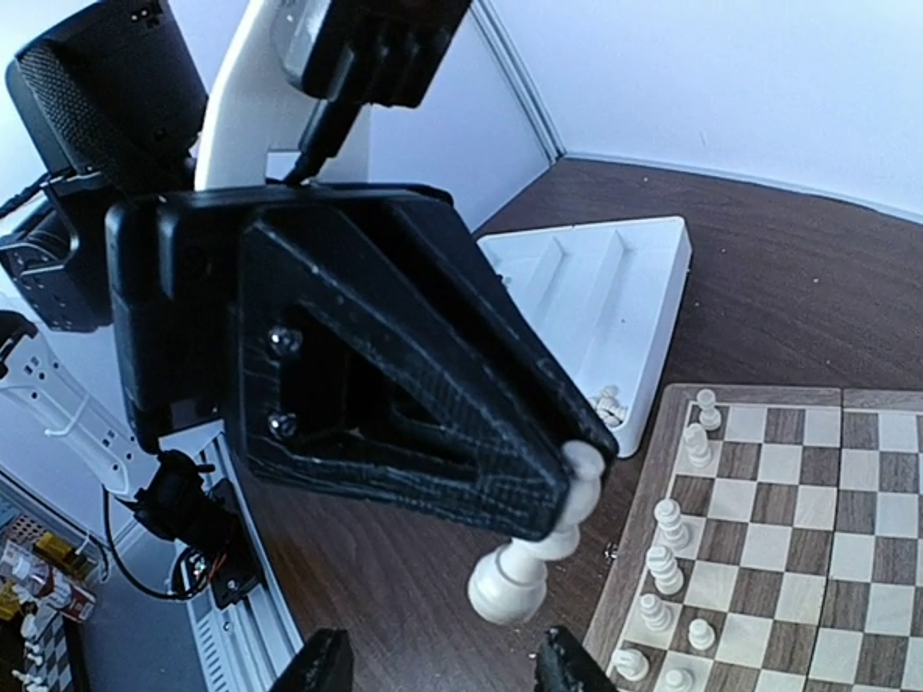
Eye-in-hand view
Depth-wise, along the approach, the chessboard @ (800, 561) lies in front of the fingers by 12 cm.
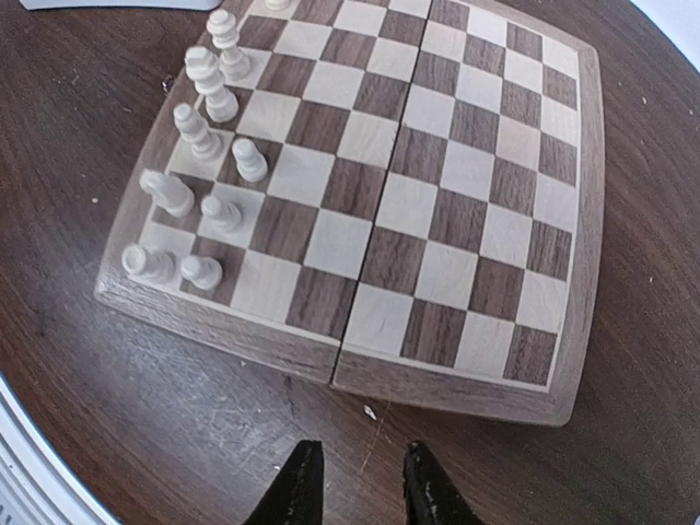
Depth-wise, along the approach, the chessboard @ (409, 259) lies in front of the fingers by 11 cm.
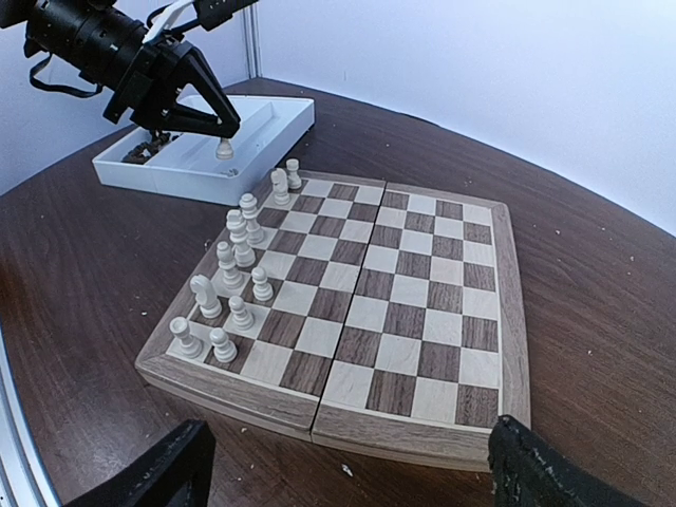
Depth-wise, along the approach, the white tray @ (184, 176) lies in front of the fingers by 34 cm.
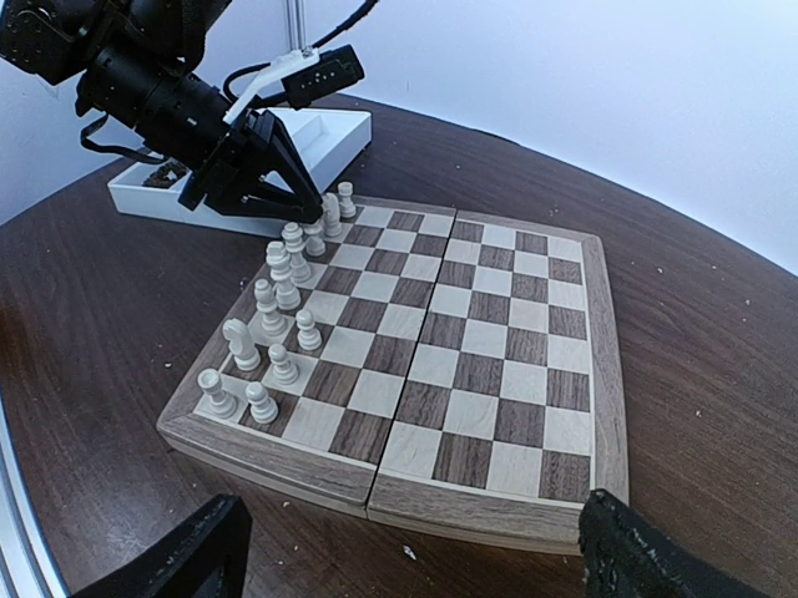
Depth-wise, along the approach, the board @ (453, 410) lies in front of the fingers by 13 cm.
